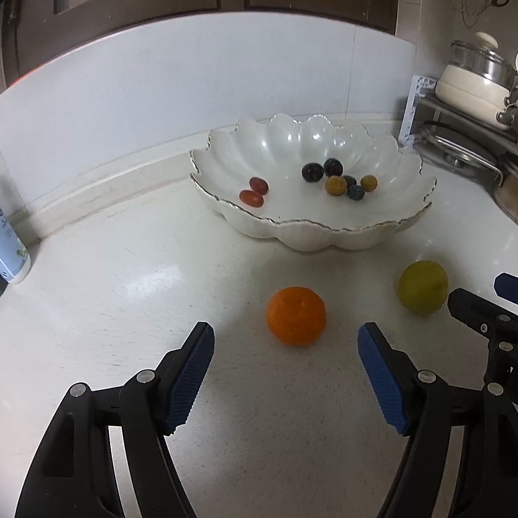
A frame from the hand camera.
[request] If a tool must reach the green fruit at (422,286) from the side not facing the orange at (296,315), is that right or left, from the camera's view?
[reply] right
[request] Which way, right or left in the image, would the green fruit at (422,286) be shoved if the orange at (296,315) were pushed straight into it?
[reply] right
